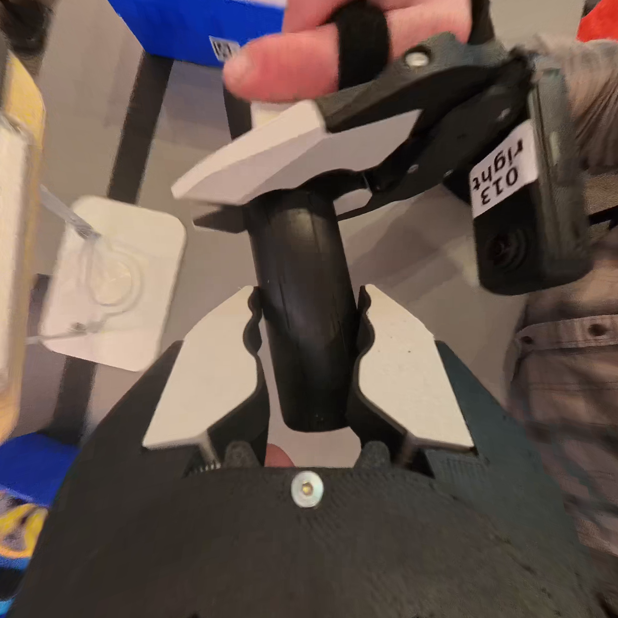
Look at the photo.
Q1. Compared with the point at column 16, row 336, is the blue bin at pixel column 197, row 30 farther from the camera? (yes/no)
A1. yes

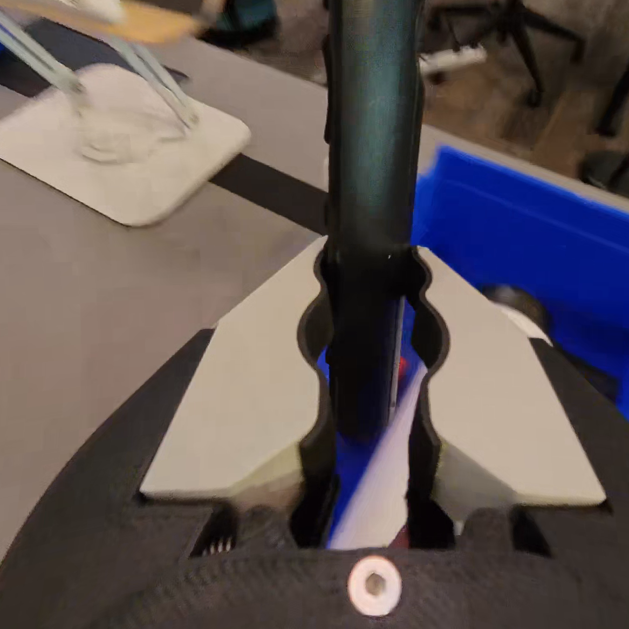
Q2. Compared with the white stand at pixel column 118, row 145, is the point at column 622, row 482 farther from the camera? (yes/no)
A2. no

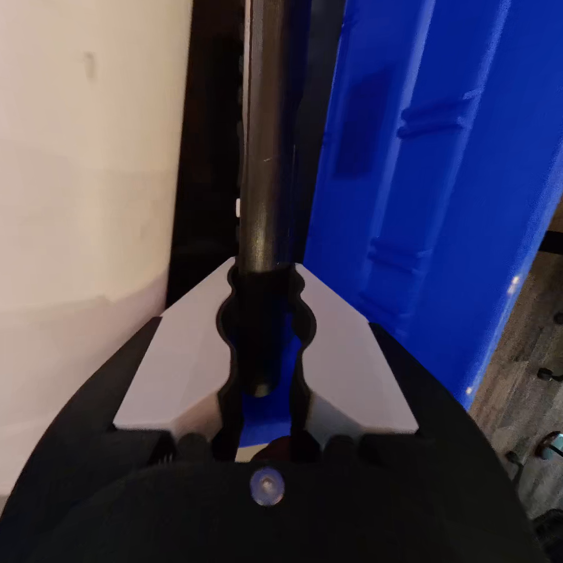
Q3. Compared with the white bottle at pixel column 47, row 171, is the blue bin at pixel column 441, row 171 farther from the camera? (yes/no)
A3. yes

